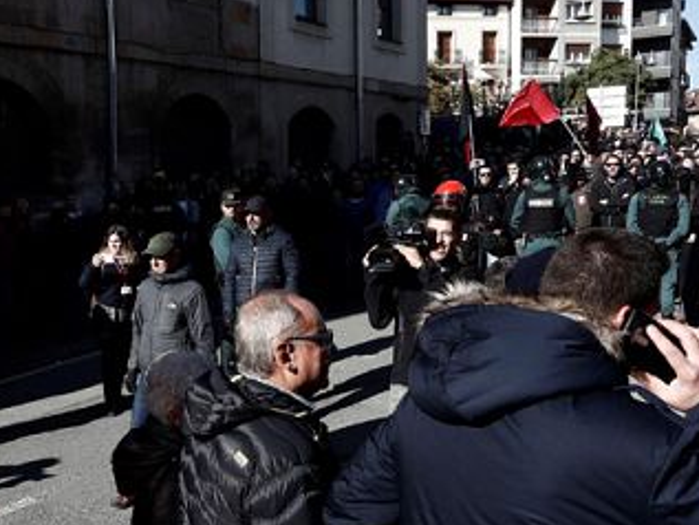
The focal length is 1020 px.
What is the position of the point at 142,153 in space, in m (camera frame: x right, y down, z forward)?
(-3.26, -1.73, 15.83)

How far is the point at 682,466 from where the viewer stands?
1.83 meters

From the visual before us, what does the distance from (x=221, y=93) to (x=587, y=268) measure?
16264 mm

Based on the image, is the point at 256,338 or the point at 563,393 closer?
the point at 563,393

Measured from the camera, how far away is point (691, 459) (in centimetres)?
184

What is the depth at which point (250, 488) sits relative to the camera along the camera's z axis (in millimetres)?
2319

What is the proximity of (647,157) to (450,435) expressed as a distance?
19.9 metres

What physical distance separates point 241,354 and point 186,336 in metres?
3.69

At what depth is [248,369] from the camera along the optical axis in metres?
2.53

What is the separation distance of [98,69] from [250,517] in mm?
13521

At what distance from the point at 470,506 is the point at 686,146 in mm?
31818

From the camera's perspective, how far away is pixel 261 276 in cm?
732

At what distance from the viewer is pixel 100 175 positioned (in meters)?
14.9

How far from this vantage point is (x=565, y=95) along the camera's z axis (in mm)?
58610

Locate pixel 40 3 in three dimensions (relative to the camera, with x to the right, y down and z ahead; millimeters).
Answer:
(-4254, -3605, 13761)

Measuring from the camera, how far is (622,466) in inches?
71.9

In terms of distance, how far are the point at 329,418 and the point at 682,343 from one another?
5.82 metres

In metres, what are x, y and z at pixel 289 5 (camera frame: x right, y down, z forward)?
(-1.24, -4.95, 20.28)

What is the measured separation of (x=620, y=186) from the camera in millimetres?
13239
